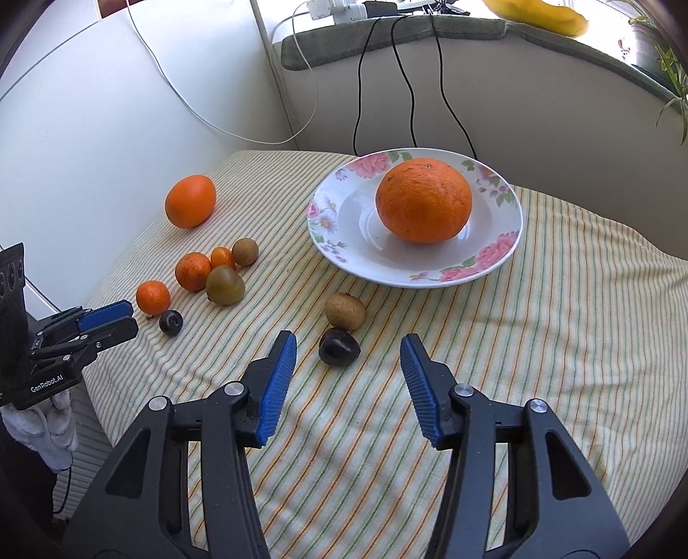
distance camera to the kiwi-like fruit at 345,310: 0.16 metres
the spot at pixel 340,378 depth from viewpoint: 0.16 metres
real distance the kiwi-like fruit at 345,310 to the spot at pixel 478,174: 0.18 metres
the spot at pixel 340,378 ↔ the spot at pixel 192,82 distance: 0.51 metres
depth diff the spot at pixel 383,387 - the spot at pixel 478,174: -0.07 metres
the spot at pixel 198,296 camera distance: 0.22 metres
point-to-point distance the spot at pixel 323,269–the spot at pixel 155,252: 0.25 metres
